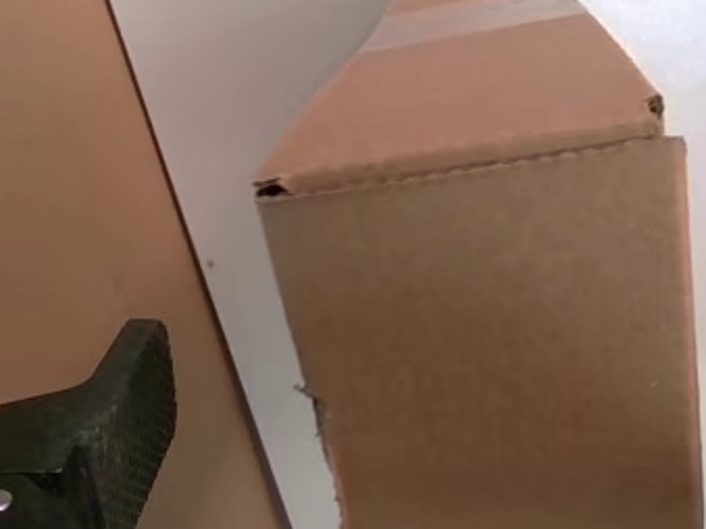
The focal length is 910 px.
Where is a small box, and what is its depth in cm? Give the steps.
Pixel: (492, 398)
Edge pixels: (299, 360), (694, 339)
Span in the image = sqrt((694 - 299)**2 + (360 - 339)**2) = 396 px
Actual span ~ 5.1 cm
Depth = focal length * actual span / span in the image = 910 * 5.1 / 396 = 11.7 cm
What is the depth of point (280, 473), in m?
0.465
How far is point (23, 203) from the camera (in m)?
0.267
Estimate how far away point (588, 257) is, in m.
0.110
